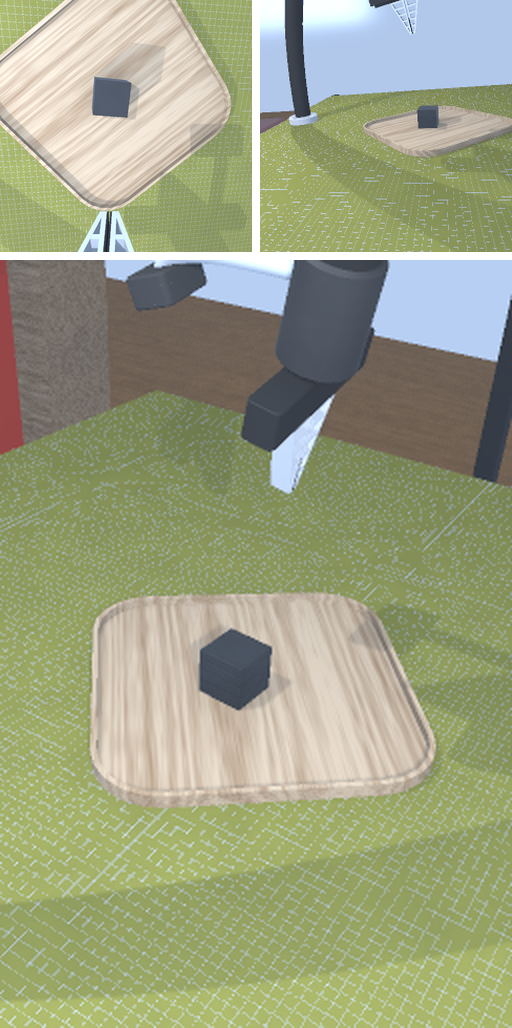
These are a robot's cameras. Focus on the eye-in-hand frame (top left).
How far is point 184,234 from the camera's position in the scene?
0.46 m

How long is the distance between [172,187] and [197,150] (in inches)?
3.38

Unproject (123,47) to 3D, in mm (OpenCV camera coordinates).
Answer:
(-3, -115, 337)

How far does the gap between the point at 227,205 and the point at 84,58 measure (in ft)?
1.26

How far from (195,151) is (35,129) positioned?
0.26 meters

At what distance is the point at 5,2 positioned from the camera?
30.0cm

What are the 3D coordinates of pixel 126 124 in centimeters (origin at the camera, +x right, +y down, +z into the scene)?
(0.1, -0.3, 37.0)

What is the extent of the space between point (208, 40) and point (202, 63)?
0.04m

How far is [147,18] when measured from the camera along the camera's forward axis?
13.07 inches

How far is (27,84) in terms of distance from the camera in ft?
1.08

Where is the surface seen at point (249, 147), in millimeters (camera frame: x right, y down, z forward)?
(228, 40, 426)

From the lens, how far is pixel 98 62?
0.34 metres

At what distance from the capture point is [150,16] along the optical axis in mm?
332

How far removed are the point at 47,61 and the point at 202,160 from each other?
308 millimetres

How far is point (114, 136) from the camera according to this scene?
0.37 meters

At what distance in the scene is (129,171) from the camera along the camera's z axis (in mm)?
394

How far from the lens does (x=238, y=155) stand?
0.43m
